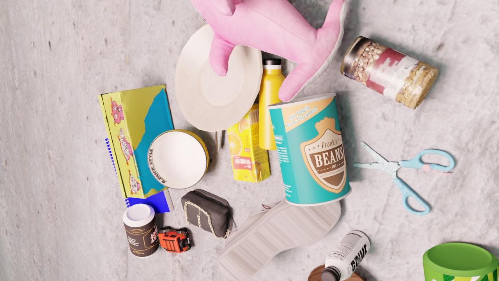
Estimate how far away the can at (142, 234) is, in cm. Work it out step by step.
Endpoints: (135, 204), (148, 256)
True span ≈ 12.9 cm
Apparent span = √((148 − 135)² + (256 − 204)²) = 54 px
Focal length ≈ 360 px
Distance from the camera = focal length × true span / apparent span = 360 × 12.9 / 54 = 86.0 cm
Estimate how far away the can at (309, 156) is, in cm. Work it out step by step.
Endpoints: (300, 97), (320, 204)
True span ≈ 16.0 cm
Apparent span = √((320 − 300)² + (204 − 97)²) = 109 px
Distance from the camera = focal length × true span / apparent span = 360 × 16.0 / 109 = 52.8 cm
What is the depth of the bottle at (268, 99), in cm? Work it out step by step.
Endpoints: (275, 58), (264, 149)
True span ≈ 14.9 cm
Apparent span = √((275 − 264)² + (149 − 58)²) = 92 px
Distance from the camera = focal length × true span / apparent span = 360 × 14.9 / 92 = 58.3 cm
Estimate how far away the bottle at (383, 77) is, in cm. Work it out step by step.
Endpoints: (346, 51), (428, 90)
True span ≈ 11.7 cm
Apparent span = √((428 − 346)² + (90 − 51)²) = 91 px
Distance from the camera = focal length × true span / apparent span = 360 × 11.7 / 91 = 46.3 cm
